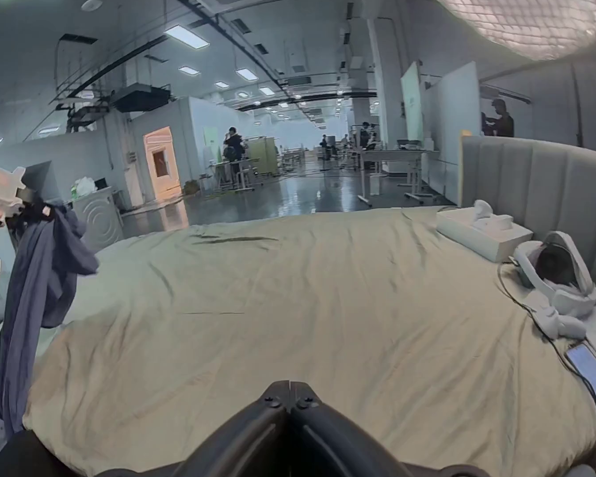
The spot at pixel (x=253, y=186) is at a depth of 611.1 centimetres.
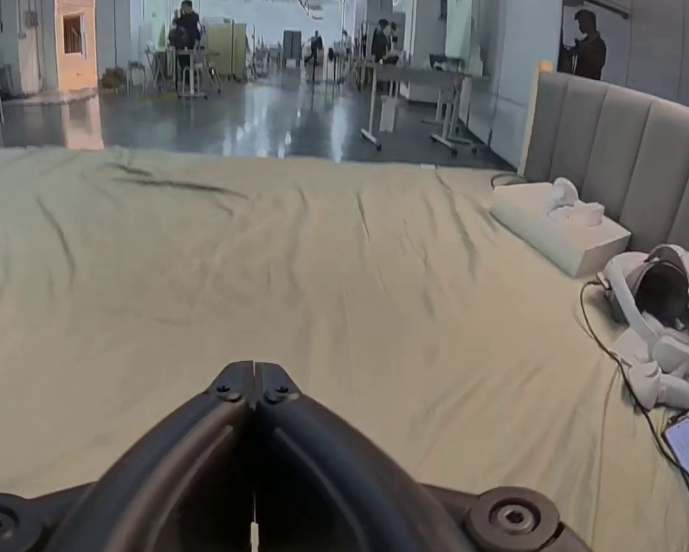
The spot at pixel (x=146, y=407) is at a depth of 32.7 centimetres.
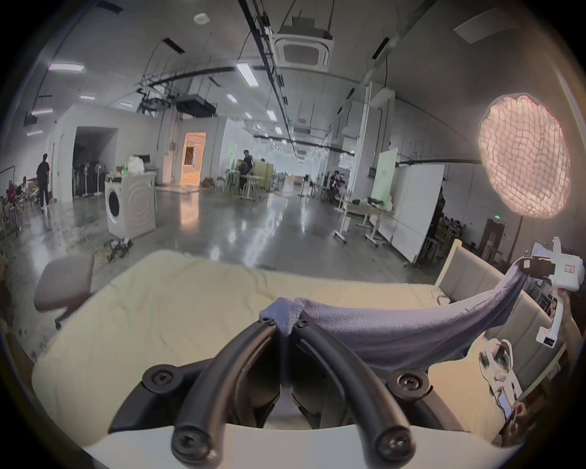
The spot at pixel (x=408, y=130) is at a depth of 510.0 centimetres.
